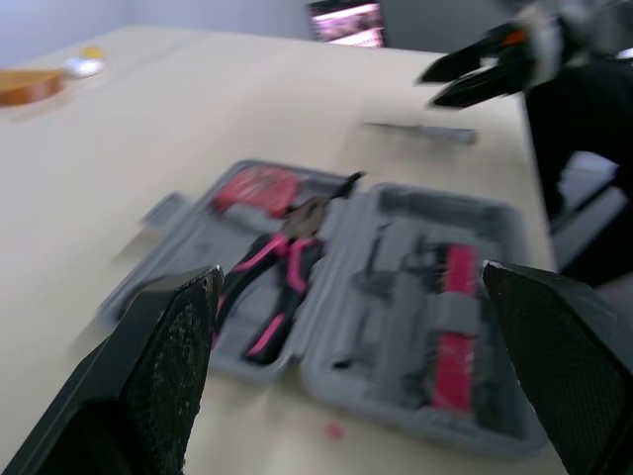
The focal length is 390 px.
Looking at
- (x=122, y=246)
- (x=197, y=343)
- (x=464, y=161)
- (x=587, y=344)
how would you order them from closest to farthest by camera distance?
(x=587, y=344) → (x=197, y=343) → (x=122, y=246) → (x=464, y=161)

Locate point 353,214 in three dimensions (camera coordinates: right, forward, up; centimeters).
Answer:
(2.5, 29.6, 1.9)

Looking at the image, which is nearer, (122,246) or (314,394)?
(314,394)

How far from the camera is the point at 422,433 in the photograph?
7.17 inches

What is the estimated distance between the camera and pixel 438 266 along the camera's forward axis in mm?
258

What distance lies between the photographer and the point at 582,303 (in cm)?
6.7

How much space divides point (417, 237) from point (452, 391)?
123 millimetres

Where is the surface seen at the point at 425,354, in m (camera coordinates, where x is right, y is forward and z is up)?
(0.057, 0.213, -0.063)

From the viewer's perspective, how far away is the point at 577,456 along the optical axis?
0.065 meters

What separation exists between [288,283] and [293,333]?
37mm

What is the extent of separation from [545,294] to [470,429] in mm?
132

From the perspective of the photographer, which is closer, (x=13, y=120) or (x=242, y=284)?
(x=242, y=284)

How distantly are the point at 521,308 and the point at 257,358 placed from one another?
0.513ft

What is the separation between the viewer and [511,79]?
0.356m

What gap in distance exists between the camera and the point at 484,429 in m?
0.178

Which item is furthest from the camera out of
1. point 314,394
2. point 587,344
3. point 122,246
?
point 122,246

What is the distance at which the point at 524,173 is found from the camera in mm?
373

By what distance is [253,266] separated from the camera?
24.9 cm

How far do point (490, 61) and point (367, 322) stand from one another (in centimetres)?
29.1

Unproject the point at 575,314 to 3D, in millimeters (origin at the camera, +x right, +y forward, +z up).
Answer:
(43, 65, -12)

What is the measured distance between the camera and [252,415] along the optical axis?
201 mm

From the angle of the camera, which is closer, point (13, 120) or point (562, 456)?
point (562, 456)
